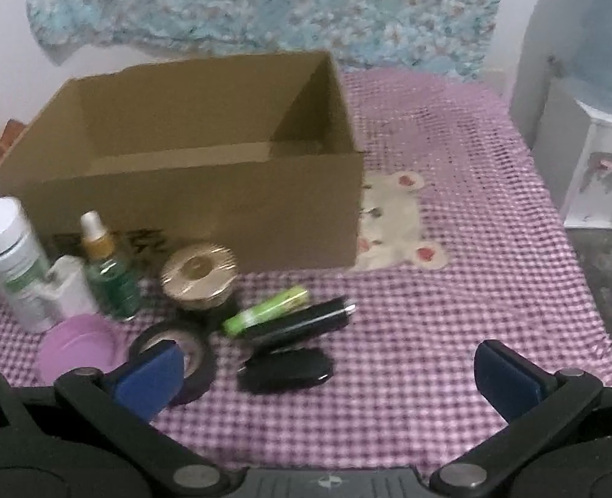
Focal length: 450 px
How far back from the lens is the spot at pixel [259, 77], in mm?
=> 448 millimetres.
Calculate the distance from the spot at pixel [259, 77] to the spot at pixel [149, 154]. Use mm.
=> 155 millimetres.
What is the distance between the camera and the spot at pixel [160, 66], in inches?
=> 17 inches.
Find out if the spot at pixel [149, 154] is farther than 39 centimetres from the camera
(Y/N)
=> Y.
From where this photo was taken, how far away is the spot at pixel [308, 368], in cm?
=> 28 centimetres.
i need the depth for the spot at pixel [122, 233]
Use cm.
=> 32 centimetres.
